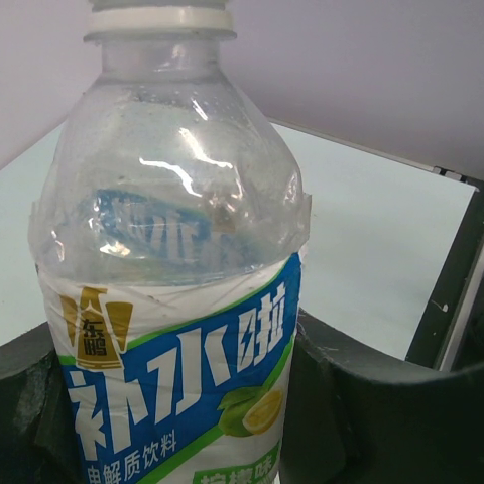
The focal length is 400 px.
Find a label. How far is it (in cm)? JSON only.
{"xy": [175, 372], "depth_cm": 7.9}
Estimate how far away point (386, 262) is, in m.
0.515
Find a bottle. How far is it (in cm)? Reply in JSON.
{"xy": [196, 299], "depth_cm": 7.5}
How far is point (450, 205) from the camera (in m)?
0.562
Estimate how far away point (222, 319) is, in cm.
7.7
